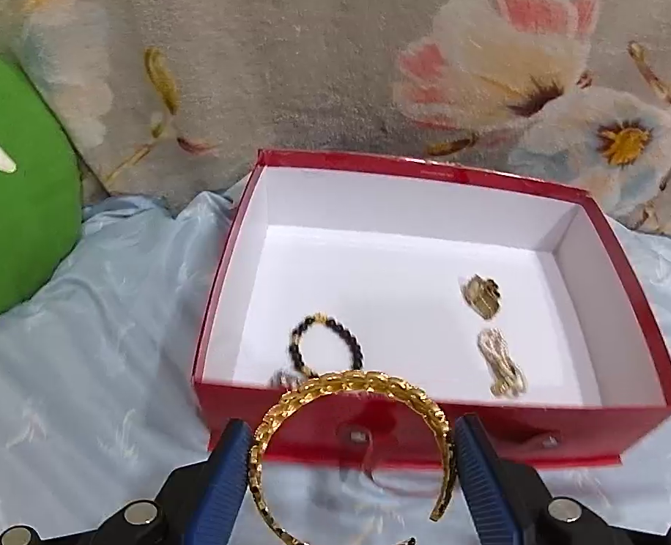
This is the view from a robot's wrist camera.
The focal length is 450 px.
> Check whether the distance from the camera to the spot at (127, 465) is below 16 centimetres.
no
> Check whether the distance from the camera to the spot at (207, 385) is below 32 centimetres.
yes
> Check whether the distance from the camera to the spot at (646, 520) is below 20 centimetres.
no
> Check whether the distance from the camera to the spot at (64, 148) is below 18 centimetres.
no
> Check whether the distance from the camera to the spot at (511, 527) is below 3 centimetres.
no
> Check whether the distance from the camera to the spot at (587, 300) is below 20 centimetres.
no
